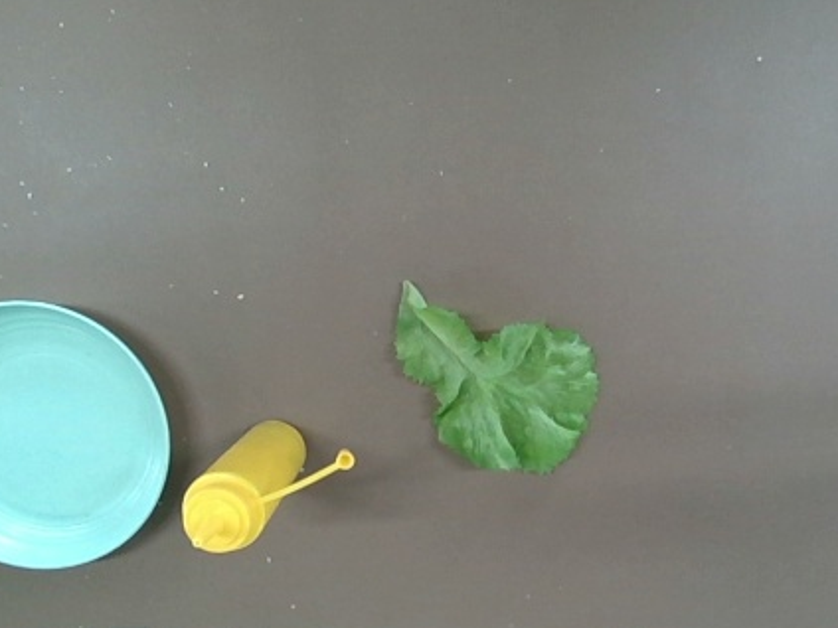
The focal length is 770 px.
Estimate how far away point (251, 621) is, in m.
0.60
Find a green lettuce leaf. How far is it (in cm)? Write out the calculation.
Position in the image: (514, 392)
Endpoints: (401, 362), (587, 416)
Size in pixels = sqrt((587 - 401)**2 + (416 - 362)**2) = 194 px
Actual size ~ 14.2 cm
Distance from the camera = focal length * actual size / size in pixels = 770 * 14.2 / 194 = 56.4 cm
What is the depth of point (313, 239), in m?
0.55
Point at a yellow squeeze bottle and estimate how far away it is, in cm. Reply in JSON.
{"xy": [234, 500], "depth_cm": 42.2}
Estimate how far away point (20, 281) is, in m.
0.55
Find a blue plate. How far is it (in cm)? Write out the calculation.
Position in the image: (30, 431)
Endpoints: (31, 303), (31, 567)
Size in pixels = 567 - 303 = 264 px
Actual size ~ 19.6 cm
Distance from the camera = focal length * actual size / size in pixels = 770 * 19.6 / 264 = 57.2 cm
